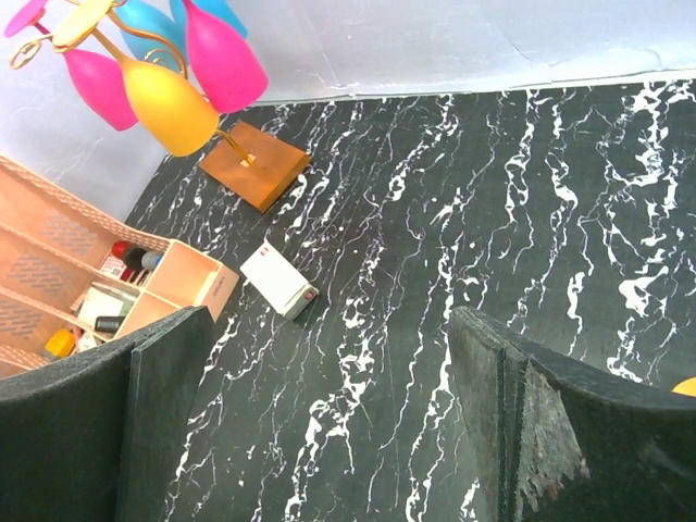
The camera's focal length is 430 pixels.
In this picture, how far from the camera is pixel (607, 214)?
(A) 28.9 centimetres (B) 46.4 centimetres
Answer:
B
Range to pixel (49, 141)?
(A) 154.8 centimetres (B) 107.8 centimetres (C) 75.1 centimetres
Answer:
C
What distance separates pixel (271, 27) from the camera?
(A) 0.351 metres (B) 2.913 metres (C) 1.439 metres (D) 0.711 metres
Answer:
D
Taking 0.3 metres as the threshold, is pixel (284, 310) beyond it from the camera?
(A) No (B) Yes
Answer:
B
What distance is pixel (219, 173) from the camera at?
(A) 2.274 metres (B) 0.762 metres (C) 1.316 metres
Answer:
B
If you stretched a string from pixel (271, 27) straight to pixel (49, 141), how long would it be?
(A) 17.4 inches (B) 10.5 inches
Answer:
A
